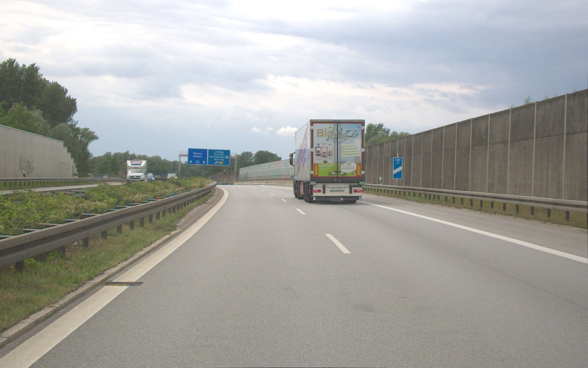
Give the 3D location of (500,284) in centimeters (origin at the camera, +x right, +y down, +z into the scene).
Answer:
(285, 141, 1434)

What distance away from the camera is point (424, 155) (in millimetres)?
71741

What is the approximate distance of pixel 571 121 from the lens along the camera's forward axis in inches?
1462

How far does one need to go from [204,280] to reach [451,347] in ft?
19.6

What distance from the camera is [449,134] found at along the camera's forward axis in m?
61.9

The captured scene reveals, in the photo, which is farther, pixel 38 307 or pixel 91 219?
pixel 91 219

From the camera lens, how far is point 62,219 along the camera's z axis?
16172mm

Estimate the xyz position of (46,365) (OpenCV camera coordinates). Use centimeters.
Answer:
(-195, 145, 831)

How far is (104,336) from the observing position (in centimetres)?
974

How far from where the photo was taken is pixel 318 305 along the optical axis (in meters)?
12.1

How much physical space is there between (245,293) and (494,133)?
3799 cm

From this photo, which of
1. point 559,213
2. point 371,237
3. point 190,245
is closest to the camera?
point 190,245

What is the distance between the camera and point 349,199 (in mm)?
48797

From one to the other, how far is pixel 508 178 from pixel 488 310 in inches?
1400

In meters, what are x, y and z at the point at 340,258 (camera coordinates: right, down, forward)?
(0.85, 1.36, 18.26)

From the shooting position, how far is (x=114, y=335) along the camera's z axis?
9.90 meters

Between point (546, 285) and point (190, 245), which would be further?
point (190, 245)

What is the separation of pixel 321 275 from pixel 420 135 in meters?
59.1

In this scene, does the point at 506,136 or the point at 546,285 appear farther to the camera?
the point at 506,136

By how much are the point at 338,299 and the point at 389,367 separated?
4.37 metres

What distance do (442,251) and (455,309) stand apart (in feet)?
28.0

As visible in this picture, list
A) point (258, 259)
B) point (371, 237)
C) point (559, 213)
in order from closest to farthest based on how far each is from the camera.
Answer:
point (258, 259) → point (371, 237) → point (559, 213)

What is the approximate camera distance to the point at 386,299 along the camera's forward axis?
12646 mm
